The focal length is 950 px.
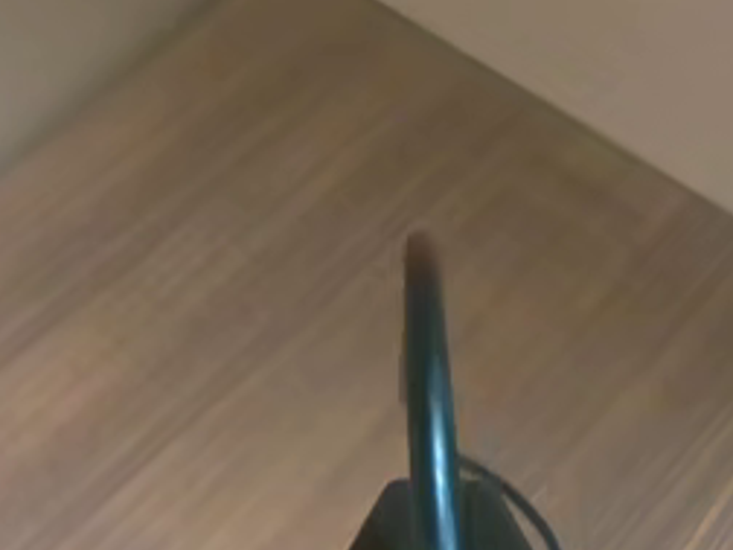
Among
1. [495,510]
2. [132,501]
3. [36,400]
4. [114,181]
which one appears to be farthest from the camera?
[114,181]

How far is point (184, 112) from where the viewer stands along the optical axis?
2.279ft

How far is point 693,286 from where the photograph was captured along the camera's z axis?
56.5cm

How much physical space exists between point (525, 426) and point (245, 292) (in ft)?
0.647

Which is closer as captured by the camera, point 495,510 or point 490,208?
point 495,510

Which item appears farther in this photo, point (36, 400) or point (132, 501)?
point (36, 400)

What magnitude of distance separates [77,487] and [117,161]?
9.05 inches

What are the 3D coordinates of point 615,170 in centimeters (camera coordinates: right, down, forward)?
(16.6, -7.0, 61.2)

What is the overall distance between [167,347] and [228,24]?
0.269m

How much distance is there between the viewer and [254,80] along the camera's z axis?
698 millimetres

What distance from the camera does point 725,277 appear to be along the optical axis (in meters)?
0.564

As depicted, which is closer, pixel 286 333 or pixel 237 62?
pixel 286 333

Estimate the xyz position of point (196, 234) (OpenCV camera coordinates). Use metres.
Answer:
(-0.112, -0.029, 0.643)

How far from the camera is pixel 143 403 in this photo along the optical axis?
0.593 meters

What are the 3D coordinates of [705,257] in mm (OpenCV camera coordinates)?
(211, -11, 573)

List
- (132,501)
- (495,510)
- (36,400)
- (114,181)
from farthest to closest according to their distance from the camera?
1. (114,181)
2. (36,400)
3. (132,501)
4. (495,510)

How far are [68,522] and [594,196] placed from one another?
0.371 metres

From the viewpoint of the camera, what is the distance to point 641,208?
0.596m

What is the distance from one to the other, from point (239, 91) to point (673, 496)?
1.335 feet

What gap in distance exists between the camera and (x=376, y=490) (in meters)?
0.543

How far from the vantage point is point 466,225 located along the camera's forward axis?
2.005ft

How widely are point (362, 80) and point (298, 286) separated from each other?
0.557 ft

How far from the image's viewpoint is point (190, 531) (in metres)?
0.551
